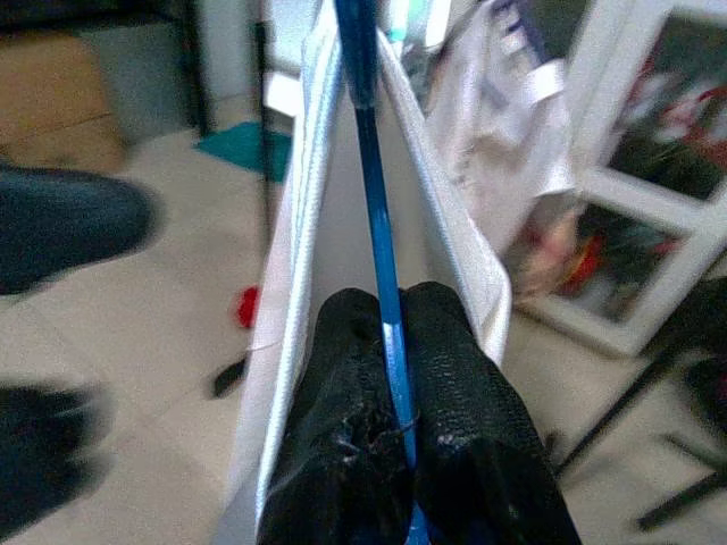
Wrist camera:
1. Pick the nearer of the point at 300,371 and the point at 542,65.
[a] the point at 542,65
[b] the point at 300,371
[b] the point at 300,371
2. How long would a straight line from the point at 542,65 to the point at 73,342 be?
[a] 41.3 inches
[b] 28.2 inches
[a] 41.3 inches
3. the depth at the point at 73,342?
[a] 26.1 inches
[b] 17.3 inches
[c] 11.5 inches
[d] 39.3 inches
[d] 39.3 inches
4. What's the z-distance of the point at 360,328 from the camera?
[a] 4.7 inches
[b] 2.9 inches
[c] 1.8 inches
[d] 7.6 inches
[b] 2.9 inches
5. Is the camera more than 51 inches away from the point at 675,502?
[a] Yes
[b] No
[b] No
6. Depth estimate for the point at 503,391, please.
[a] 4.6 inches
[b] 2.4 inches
[b] 2.4 inches
